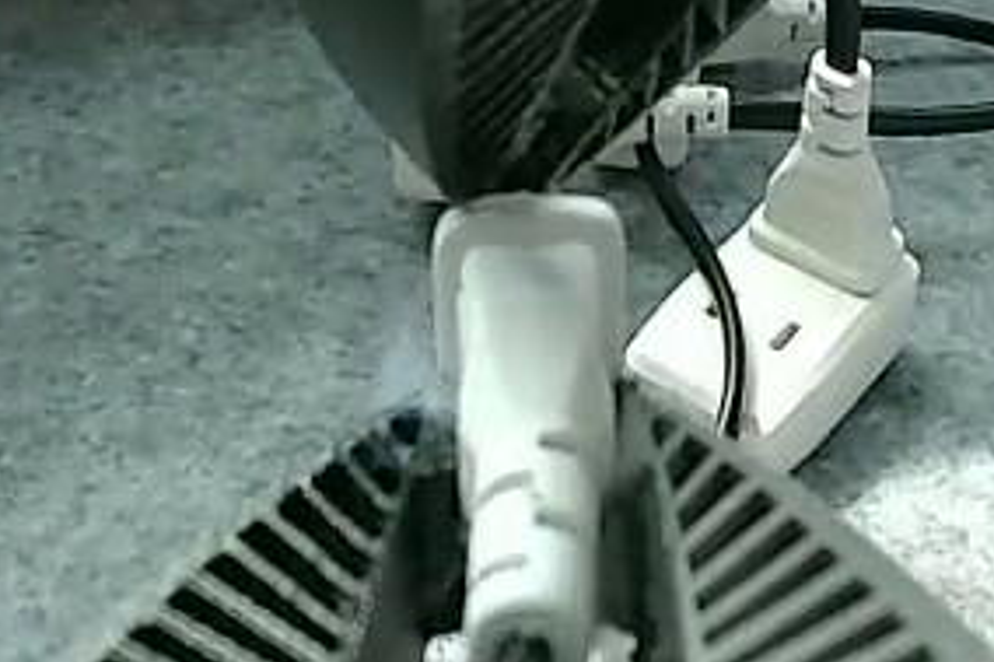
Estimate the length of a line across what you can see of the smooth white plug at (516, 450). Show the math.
Physical size ≈ 1.2 cm
Endpoints: (460, 450), (614, 450)
Size in pixels = 614 - 460 = 154 px
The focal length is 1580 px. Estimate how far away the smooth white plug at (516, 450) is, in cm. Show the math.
Depth = focal length × physical size / size in pixels = 1580 × 1.2 / 154 = 12.3 cm
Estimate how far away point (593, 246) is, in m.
0.130
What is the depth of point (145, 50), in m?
0.393
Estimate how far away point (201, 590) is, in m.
0.101
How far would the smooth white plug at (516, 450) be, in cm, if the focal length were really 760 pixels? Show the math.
Depth = focal length × physical size / size in pixels = 760 × 1.2 / 154 = 5.9 cm
